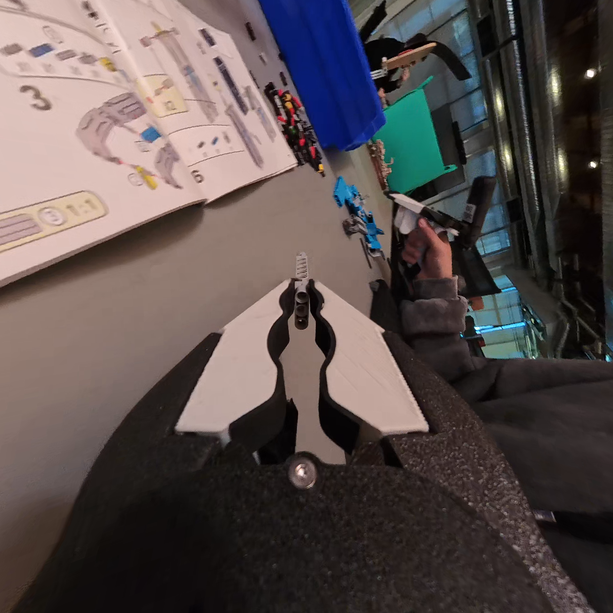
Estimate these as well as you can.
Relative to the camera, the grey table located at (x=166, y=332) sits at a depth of 12.1 cm.
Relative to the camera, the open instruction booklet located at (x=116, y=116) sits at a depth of 10.5 cm.
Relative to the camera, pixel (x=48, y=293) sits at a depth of 8.9 cm.
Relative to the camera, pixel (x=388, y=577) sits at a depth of 3.9 cm.
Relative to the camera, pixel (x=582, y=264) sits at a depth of 439.3 cm.
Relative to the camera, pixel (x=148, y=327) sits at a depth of 11.5 cm.
